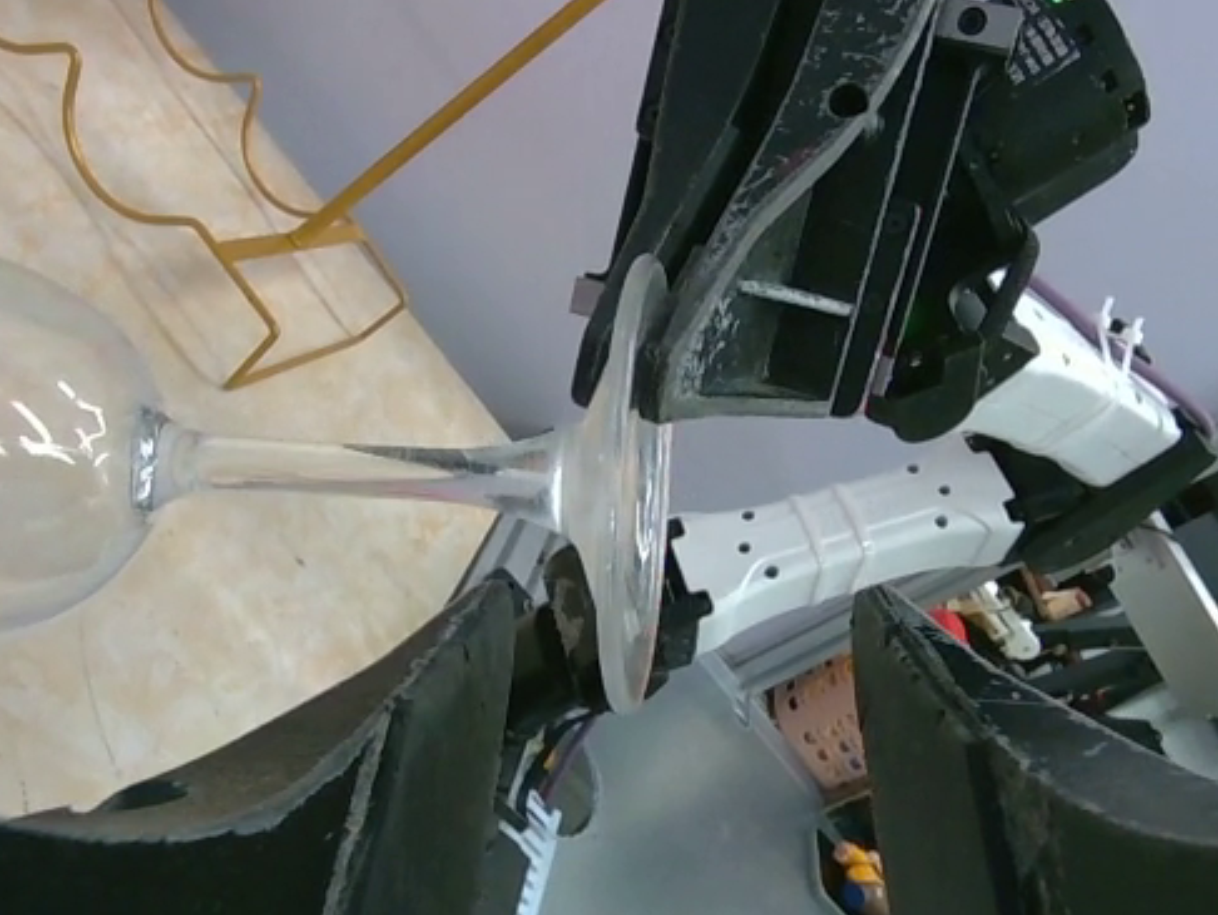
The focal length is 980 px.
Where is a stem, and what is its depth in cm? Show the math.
Location: (510, 480)
Opposite edges: (150, 462), (556, 482)
Span in pixels = √((556 - 150)² + (482 - 462)²) = 406 px
Actual span ≈ 6.3 cm
Distance from the camera = focal length · actual span / span in pixels = 980 · 6.3 / 406 = 15.2 cm
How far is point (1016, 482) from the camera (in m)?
0.544
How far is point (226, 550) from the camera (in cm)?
47.0
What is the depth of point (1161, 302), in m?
0.734
